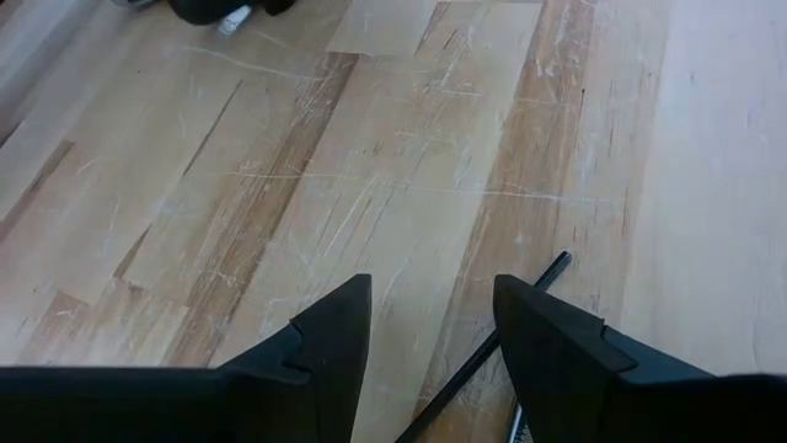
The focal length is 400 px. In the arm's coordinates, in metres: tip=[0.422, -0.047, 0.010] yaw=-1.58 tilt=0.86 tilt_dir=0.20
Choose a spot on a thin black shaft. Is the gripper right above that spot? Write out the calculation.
Thin black shaft: pixel (490, 345)
Spot straight below the gripper: (440, 306)
Offset right in the image ≈ 0.013 m
Offset up in the image ≈ -0.012 m
Image right, in the arm's axes = (cos(yaw), sin(yaw)) = (cos(-1.58), sin(-1.58)) = (-0.009, -1.000)
Image up, in the arm's axes = (-sin(yaw), cos(yaw)) = (1.000, -0.009)
Move = offset right × image right + offset up × image up = 0.013 × (-0.009, -1.000) + (-0.012) × (1.000, -0.009) = (-0.012, -0.013) m
Goal = tip + move = (0.422, -0.047) + (-0.012, -0.013) = (0.410, -0.060) m
Length of the move = √((-0.012)² + (-0.013)²) = 0.018 m
Lined up (within 0.02 m)? 0.018 < 0.02, so yes
